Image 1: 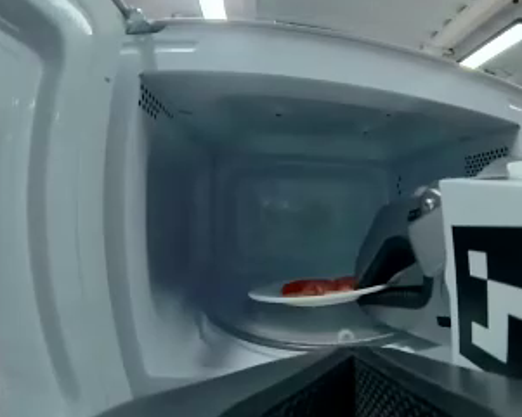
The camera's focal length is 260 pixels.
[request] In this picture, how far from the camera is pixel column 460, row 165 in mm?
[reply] Approximately 220mm
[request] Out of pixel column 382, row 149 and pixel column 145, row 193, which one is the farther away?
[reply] Pixel column 382, row 149
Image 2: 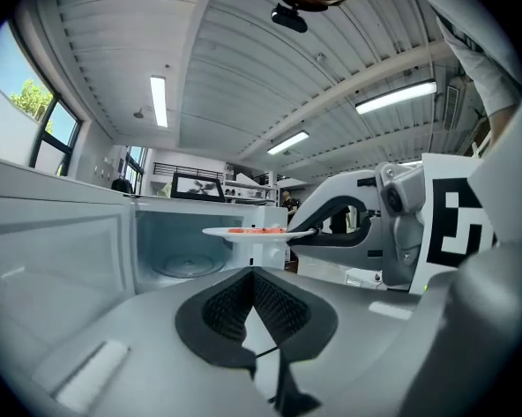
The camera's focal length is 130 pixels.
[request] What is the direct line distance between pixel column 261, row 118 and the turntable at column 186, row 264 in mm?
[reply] Approximately 2658mm
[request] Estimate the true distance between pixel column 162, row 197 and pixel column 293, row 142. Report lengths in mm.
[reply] Approximately 2691mm
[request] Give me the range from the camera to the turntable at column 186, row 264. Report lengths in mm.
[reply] Approximately 389mm
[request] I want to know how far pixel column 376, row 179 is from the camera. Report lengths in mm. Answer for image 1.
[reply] Approximately 382mm
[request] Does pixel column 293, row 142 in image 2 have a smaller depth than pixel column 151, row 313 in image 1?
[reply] No
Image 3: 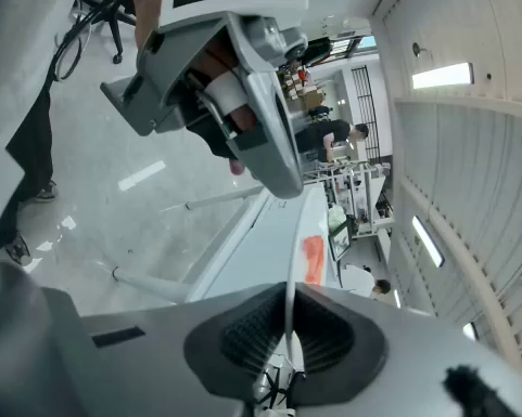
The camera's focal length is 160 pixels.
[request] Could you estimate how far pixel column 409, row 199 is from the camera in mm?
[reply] Approximately 2663mm
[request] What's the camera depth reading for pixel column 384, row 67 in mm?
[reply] Approximately 1957mm
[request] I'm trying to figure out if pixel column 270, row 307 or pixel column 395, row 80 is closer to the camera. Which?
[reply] Pixel column 270, row 307
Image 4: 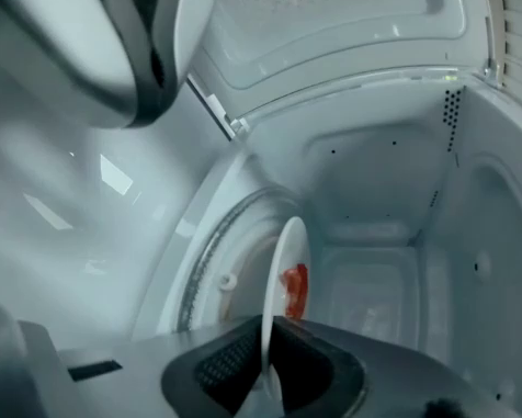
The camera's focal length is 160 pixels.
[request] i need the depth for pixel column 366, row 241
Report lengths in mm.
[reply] Approximately 245mm
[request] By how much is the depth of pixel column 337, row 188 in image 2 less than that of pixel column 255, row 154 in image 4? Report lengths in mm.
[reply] 30mm
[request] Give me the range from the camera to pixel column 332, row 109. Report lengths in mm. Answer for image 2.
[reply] Approximately 1785mm
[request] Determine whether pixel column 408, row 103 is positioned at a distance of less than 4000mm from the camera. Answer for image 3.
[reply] Yes
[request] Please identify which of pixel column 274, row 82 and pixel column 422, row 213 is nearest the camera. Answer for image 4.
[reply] Pixel column 274, row 82
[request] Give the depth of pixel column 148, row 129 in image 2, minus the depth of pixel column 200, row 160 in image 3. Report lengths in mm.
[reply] 852mm
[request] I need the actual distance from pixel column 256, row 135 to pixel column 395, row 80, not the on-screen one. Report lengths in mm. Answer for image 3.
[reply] Approximately 3967mm
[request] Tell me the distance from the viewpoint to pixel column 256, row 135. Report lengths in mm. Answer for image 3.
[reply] Approximately 100mm
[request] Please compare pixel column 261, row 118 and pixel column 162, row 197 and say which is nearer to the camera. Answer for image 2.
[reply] Pixel column 162, row 197
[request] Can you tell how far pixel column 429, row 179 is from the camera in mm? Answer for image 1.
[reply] Approximately 282mm
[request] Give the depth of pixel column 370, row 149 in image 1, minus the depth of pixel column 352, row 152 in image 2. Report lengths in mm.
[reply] -2743mm
